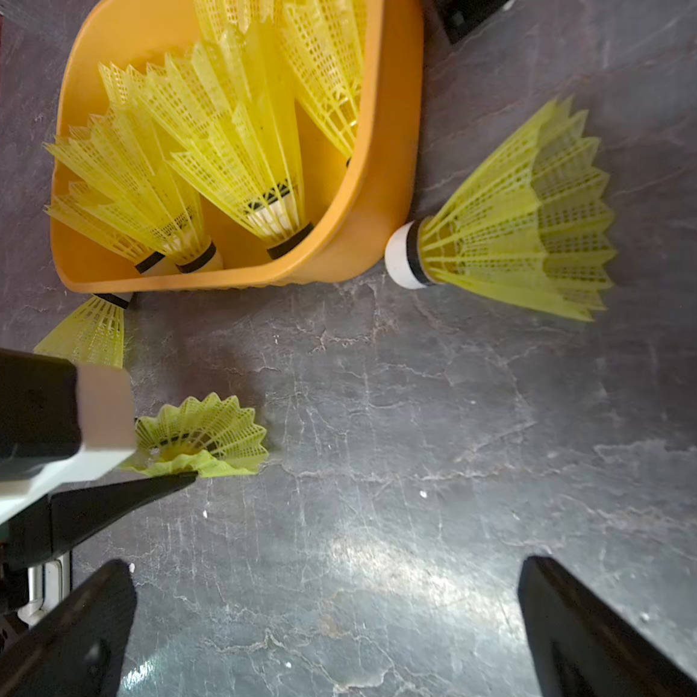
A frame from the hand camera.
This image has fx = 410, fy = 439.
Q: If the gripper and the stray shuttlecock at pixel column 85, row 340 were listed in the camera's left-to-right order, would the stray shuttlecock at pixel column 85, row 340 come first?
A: yes
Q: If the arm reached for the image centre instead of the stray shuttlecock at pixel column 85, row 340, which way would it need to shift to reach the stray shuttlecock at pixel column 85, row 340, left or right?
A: left
